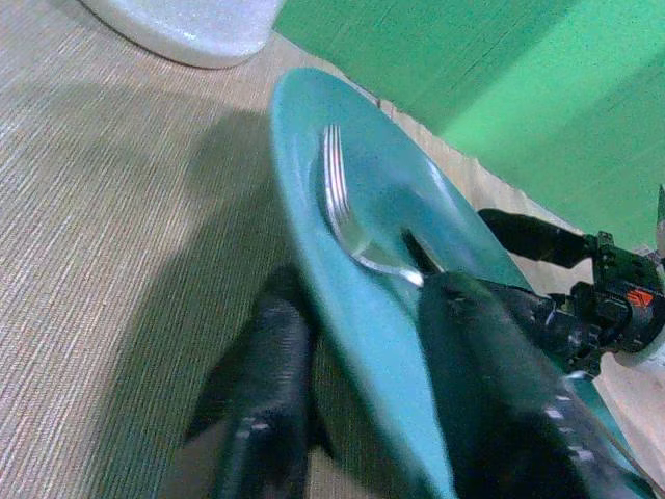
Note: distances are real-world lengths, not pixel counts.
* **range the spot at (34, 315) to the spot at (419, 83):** 0.291 m
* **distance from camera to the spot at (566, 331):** 0.216 m
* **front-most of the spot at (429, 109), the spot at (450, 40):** the spot at (450, 40)
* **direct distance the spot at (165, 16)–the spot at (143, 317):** 0.126 m
